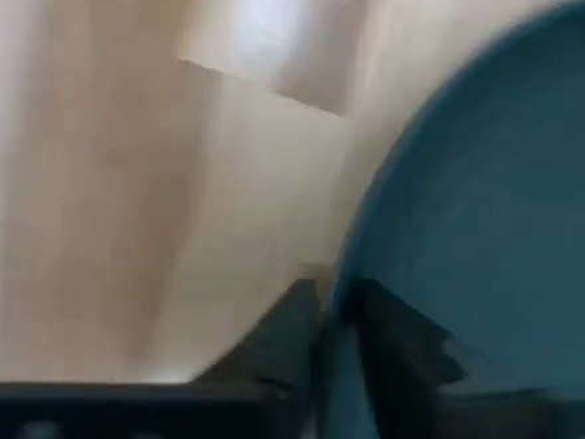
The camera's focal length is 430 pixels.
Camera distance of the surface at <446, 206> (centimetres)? approximately 11.8 cm
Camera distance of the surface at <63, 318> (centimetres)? approximately 10.6 cm
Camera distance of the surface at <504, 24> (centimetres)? approximately 12.8 cm
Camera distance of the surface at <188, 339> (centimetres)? approximately 11.4 cm
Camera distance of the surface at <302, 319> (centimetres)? approximately 8.0 cm
